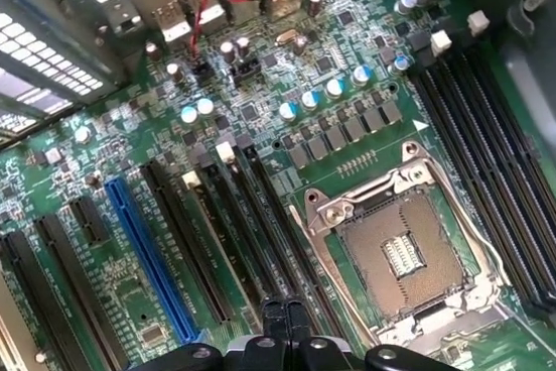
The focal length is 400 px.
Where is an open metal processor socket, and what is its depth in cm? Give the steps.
Pixel: (400, 257)
Endpoints: (365, 182), (450, 332)
Apparent span = sqrt((450 - 365)**2 + (332 - 182)**2) = 172 px
Real span ~ 8.4 cm
Depth = focal length * real span / apparent span = 400 * 8.4 / 172 = 19.5 cm
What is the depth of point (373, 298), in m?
0.201
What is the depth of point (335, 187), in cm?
20.4
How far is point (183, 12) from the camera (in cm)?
19.3
